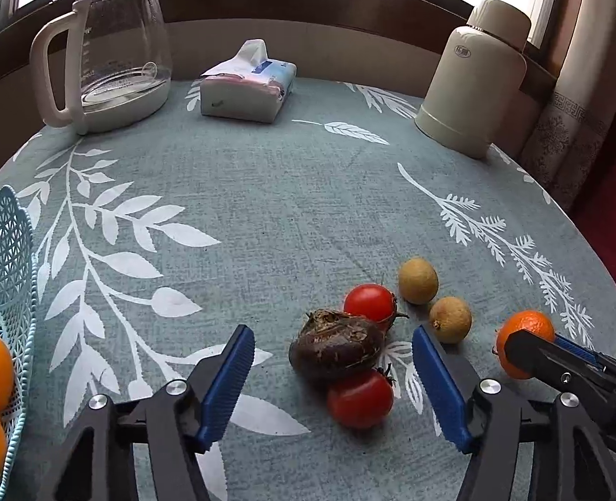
What's the extra depth of the surface at 333,172 beyond the surface at 479,260? Reply in plain English.

Roughly 4.2 cm.

What's the extra depth of the surface at 570,288 beyond the surface at 254,493? Reply in plain English.

Roughly 11.7 cm.

What's the extra depth of the surface at 181,91 beyond the surface at 308,421? Reply in plain English.

Roughly 23.4 cm.

Find the depth of the surface at 321,241. Reply in plain English.

About 19.5 cm from the camera.

Please estimate how far the surface at 308,421 lies from the surface at 479,260. Reply in plain English.

Roughly 18.0 cm in a straight line.

